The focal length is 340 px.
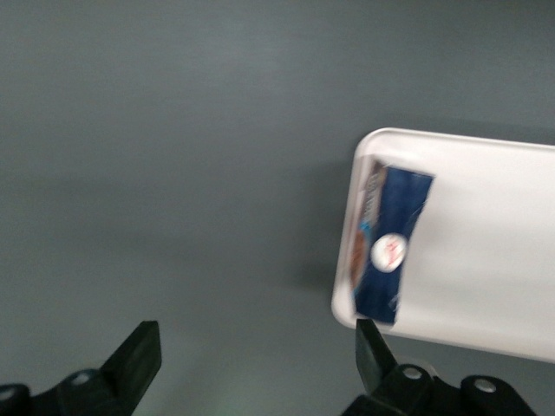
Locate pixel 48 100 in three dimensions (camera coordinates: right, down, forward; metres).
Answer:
(-0.287, -0.139, 0.415)

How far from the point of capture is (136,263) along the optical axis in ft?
1.570

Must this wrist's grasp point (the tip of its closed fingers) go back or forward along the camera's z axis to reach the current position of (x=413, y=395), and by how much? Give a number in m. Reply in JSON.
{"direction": "back", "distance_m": 0.071}

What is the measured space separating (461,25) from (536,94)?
108mm

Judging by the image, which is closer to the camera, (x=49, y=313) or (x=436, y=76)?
(x=436, y=76)

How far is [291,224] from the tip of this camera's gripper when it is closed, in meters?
0.276

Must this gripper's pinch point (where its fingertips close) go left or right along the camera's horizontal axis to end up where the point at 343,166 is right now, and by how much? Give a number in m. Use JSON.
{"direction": "right", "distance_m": 0.089}

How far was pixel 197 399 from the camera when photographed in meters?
0.543

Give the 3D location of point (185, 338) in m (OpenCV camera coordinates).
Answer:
(-0.143, 0.190, 0.507)

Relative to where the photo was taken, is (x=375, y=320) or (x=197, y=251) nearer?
(x=375, y=320)

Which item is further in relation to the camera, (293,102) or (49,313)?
(49,313)

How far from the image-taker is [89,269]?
1.607ft

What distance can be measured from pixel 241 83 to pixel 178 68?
0.076m

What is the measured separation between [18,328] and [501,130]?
73.3 cm

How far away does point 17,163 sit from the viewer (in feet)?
1.464

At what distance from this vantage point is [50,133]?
42.9 cm

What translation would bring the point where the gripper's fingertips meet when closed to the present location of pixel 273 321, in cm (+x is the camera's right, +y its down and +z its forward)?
(0.3, 10.4, 32.1)

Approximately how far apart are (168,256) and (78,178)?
0.157m

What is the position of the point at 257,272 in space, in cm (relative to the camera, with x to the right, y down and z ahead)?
(-3.1, 8.3, 46.3)

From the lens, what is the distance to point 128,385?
4.69 inches

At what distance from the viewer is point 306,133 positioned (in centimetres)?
39.4

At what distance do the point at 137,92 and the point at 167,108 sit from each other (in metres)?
0.041

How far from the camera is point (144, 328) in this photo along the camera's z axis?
0.455 ft

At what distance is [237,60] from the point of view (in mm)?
377

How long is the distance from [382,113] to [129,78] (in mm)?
298
